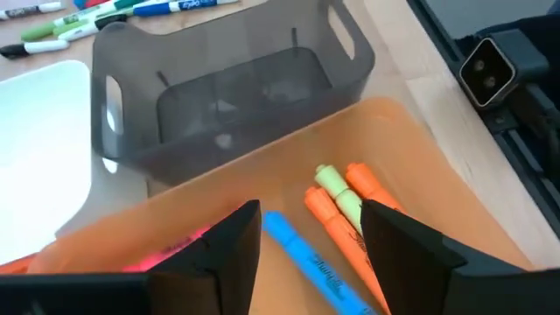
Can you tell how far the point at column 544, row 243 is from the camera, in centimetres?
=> It's about 19.9 centimetres away.
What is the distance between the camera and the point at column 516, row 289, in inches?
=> 1.7 inches, roughly.
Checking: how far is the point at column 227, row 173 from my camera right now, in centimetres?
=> Around 18.7 centimetres.
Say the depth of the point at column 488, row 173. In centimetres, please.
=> Roughly 22.3 centimetres from the viewpoint.
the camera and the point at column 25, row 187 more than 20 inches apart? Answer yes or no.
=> No
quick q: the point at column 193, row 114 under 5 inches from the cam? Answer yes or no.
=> No
